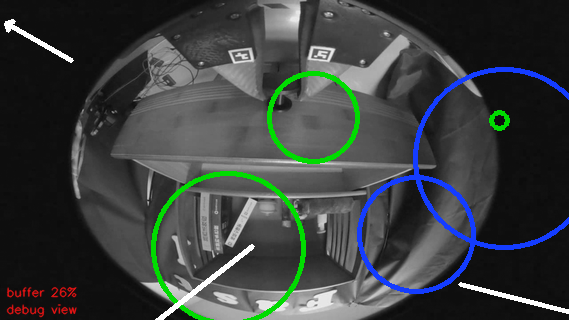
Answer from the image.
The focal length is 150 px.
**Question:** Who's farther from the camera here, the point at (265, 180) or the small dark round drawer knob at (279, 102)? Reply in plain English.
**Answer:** Given the point at (265, 180) and the small dark round drawer knob at (279, 102), the farther one from the lens is the point at (265, 180).

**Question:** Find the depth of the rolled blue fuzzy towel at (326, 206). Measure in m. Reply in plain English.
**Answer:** The range from the camera to the rolled blue fuzzy towel at (326, 206) is 0.390m.

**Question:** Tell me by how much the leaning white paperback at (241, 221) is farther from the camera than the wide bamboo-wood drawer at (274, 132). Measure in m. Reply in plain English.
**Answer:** Relative to the camera, the leaning white paperback at (241, 221) is deeper than the wide bamboo-wood drawer at (274, 132) by 0.328m.

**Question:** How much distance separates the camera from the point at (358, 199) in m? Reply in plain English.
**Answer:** The picture puts the point at (358, 199) at a depth of 0.389m.

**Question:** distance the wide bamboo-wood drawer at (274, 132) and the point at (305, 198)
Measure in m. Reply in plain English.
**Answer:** distance from the wide bamboo-wood drawer at (274, 132) to the point at (305, 198) is roughly 0.340m

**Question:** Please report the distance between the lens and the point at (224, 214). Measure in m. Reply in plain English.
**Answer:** The point at (224, 214) is at a depth of 0.489m.

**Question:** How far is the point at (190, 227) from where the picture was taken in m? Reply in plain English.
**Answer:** Measured from the camera, the point at (190, 227) is 0.600m away.

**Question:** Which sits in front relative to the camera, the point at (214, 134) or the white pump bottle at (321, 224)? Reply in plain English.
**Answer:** The nearer to the camera, of the point at (214, 134) and the white pump bottle at (321, 224), is the point at (214, 134).

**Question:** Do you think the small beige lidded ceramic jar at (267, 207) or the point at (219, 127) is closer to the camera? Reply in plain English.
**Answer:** When the small beige lidded ceramic jar at (267, 207) and the point at (219, 127) are compared by distance to the camera, the closer is the point at (219, 127).

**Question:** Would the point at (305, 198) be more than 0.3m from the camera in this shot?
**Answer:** yes

